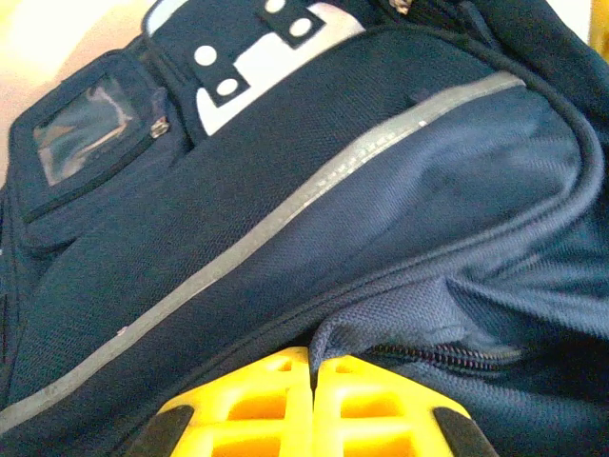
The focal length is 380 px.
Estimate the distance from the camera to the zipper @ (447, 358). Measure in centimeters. Roughly 9.1cm
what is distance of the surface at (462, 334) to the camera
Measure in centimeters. Roughly 8.9cm
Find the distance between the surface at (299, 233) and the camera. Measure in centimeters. Roughly 11.4cm
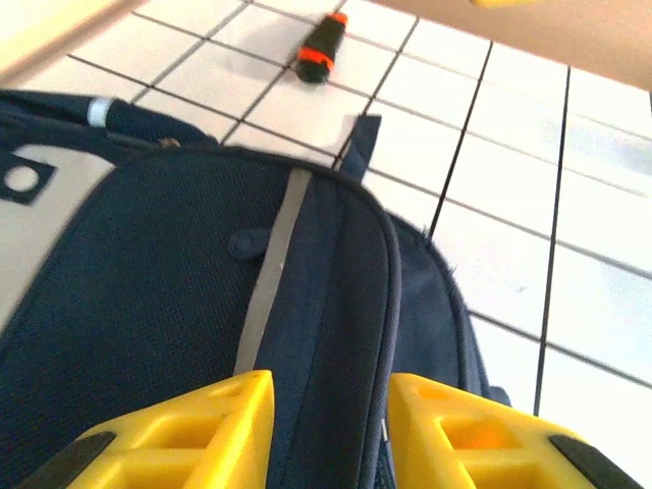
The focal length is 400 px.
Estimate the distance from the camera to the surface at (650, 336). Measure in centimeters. Roughly 30.2cm
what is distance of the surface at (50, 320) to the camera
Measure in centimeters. Roughly 16.8cm
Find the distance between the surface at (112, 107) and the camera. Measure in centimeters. Roughly 26.5cm
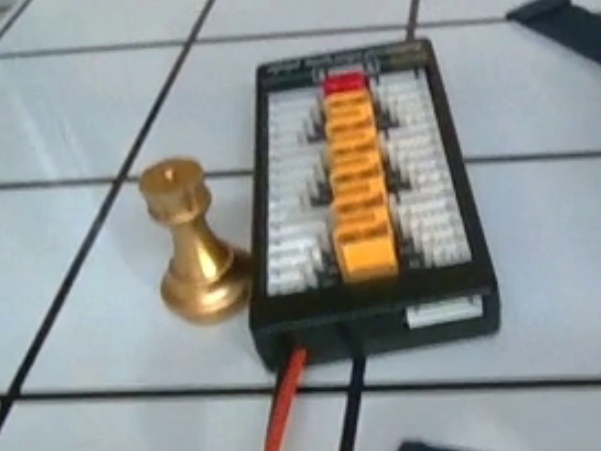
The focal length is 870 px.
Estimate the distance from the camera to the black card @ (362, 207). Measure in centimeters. Roughly 25.3cm
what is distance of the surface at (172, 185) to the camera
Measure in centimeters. Roughly 24.4cm
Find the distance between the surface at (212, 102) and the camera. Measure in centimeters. Roughly 36.4cm
